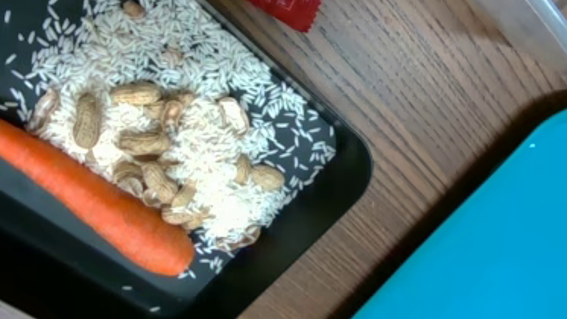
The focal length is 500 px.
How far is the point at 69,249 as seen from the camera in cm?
29.2

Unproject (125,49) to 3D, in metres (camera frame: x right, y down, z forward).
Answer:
(-0.078, -0.054, 0.252)

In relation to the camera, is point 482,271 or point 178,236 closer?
point 178,236

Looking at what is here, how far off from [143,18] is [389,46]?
128 millimetres

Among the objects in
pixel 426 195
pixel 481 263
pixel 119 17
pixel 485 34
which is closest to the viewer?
pixel 119 17

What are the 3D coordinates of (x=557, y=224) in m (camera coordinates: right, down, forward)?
(0.186, 0.044, 0.323)

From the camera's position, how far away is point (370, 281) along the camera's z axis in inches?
12.90

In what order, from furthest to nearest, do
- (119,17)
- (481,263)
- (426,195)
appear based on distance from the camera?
(481,263) → (426,195) → (119,17)

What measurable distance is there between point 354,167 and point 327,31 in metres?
0.074

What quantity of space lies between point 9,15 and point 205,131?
0.106 m

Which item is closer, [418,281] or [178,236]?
[178,236]

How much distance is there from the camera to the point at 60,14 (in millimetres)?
244

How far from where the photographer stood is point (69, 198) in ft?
0.855

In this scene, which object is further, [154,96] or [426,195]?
[426,195]

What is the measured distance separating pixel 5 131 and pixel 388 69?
20.1 cm

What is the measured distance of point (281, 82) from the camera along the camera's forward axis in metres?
0.267

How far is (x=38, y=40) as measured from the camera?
24.7cm

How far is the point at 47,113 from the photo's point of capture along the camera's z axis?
0.837 feet

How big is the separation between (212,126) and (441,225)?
15.6cm

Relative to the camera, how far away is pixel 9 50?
24.9 centimetres

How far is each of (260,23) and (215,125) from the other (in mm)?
58

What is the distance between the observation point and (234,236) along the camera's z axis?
0.297m

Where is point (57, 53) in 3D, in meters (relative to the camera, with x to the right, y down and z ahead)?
(-0.111, -0.052, 0.249)
